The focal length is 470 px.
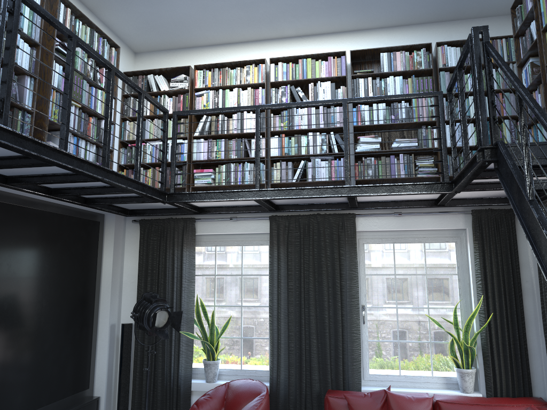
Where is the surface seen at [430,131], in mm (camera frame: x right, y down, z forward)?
(1618, -566, 4867)

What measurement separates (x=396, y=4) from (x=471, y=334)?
3.50 meters

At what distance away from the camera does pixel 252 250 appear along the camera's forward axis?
5.42 meters

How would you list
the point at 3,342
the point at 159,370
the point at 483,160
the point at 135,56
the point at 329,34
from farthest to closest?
the point at 135,56 → the point at 329,34 → the point at 159,370 → the point at 3,342 → the point at 483,160

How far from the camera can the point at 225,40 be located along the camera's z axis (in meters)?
5.73

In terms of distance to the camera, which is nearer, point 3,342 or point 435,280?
point 3,342

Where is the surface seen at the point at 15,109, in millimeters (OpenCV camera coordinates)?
(-1936, -578, 3556)

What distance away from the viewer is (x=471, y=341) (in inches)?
181

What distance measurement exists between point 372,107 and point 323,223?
1.34m

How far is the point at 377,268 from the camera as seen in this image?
5112 mm

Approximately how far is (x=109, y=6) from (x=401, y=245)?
402cm

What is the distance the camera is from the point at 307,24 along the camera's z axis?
536cm

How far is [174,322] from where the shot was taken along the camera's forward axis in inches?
180

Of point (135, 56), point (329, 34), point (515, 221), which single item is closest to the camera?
point (515, 221)

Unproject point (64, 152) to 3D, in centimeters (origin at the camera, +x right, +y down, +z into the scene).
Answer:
(-133, -22, 303)

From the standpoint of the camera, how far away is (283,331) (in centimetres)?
493

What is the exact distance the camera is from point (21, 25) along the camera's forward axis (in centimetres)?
365

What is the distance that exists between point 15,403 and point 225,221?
8.47 feet

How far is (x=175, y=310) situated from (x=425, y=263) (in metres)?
2.75

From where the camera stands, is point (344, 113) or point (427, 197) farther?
point (427, 197)

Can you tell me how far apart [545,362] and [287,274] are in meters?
2.61

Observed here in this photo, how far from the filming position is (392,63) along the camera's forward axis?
16.7 feet

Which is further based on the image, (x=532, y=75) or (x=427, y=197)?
(x=427, y=197)
